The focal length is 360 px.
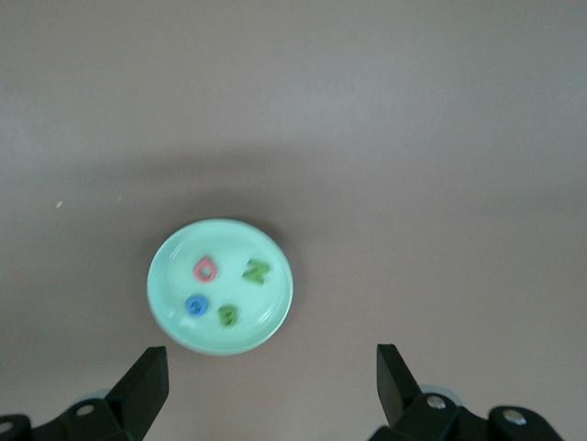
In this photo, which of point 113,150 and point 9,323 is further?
point 9,323

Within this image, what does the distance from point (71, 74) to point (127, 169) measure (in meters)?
0.132

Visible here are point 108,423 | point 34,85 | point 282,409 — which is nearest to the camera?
point 108,423

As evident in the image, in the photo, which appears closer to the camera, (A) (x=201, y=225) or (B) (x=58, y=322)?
(A) (x=201, y=225)

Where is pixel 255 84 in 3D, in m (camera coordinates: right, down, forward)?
(-0.052, -0.177, 0.455)

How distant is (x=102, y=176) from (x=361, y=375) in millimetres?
483

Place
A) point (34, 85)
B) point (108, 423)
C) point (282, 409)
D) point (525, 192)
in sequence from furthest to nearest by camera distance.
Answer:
point (282, 409) > point (525, 192) > point (34, 85) > point (108, 423)

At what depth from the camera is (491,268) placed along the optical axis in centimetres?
52.8

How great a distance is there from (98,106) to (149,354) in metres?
0.421

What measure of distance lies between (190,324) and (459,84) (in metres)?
0.501

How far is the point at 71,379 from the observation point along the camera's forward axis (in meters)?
0.542

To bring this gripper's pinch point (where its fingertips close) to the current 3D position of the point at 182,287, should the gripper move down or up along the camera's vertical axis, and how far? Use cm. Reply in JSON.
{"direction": "down", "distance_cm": 3.4}

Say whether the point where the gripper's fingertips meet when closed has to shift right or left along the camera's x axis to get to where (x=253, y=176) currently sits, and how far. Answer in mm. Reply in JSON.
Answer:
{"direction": "left", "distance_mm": 46}

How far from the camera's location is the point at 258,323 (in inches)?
20.60

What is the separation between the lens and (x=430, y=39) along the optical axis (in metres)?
0.451

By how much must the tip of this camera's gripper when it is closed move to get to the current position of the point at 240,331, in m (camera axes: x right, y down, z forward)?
(-0.071, 0.102, 0.361)

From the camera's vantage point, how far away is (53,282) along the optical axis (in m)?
0.503

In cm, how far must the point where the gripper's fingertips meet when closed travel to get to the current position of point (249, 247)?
34.1

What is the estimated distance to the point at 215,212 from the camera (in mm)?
492

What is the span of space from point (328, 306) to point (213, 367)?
204 millimetres

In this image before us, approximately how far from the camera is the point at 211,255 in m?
0.501

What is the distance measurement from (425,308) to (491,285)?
0.105 meters

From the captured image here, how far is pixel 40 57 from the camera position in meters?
0.438

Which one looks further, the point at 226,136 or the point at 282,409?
the point at 282,409

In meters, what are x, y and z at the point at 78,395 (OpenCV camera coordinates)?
(-0.340, 0.271, 0.550)

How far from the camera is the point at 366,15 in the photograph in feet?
1.450

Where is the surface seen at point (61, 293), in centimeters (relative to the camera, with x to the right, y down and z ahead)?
(-33.7, 10.3, 50.7)
